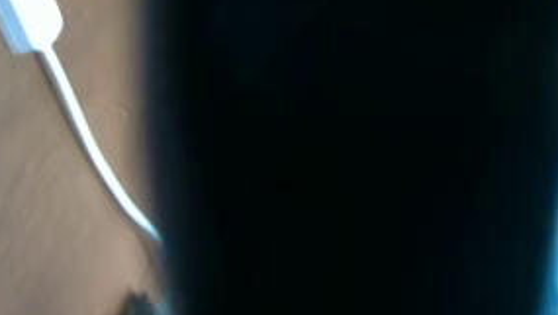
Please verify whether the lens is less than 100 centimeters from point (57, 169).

yes

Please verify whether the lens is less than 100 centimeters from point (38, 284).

yes

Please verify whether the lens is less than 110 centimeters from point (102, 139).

yes

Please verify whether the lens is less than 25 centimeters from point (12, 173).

no

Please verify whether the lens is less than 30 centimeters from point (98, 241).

no

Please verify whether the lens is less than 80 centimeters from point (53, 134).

yes

